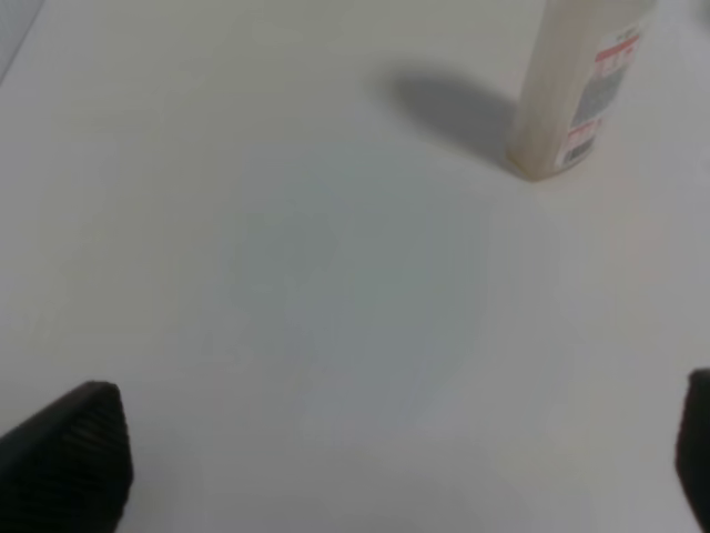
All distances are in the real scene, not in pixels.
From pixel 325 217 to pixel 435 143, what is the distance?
10.7 cm

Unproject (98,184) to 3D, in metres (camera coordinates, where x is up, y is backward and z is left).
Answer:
(0.056, -0.444, 0.172)

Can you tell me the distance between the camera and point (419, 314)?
39.3 centimetres

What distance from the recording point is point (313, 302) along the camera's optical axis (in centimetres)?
39.5

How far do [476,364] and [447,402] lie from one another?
30mm

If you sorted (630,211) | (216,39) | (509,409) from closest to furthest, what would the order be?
(509,409) < (630,211) < (216,39)

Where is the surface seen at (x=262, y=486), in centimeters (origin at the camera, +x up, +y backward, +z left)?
(-10.5, -32.7, 4.8)

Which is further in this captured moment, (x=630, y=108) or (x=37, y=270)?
(x=630, y=108)

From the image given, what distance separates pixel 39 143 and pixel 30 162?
0.02 meters

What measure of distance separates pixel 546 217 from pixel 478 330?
0.11m

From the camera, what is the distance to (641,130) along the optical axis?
19.92 inches

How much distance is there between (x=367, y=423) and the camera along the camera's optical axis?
1.147 feet

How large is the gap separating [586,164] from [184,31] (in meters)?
0.33

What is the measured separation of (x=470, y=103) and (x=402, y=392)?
25.3cm

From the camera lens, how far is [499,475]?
336mm

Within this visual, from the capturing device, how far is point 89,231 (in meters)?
0.42

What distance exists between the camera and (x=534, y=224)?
1.451 ft

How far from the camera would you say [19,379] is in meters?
0.35

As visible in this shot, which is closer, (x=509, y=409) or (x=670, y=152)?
(x=509, y=409)

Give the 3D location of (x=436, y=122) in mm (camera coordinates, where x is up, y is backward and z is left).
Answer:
(109, -500, -55)

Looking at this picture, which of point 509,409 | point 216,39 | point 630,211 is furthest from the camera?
point 216,39

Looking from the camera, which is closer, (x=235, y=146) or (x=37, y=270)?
(x=37, y=270)

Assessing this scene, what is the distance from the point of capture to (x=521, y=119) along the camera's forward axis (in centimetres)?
44.9
